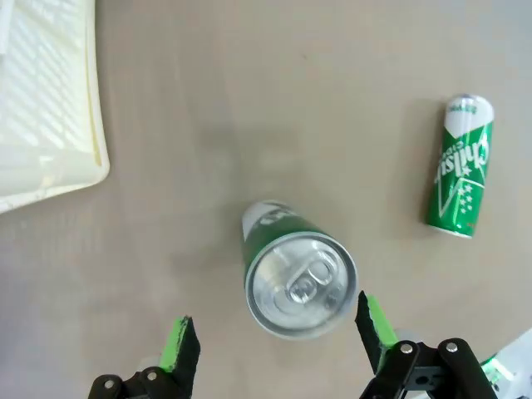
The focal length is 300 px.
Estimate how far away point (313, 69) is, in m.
0.244
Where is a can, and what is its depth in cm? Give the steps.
Location: (300, 278)
Endpoints: (245, 270), (356, 270)
Size in pixels = 356 - 245 = 111 px
Real size ≈ 5.0 cm
Depth = focal length × real size / size in pixels = 300 × 5.0 / 111 = 13.5 cm
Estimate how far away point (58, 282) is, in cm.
24.0
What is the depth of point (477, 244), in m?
0.286
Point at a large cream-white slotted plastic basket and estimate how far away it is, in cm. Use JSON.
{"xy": [52, 140], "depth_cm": 15.8}
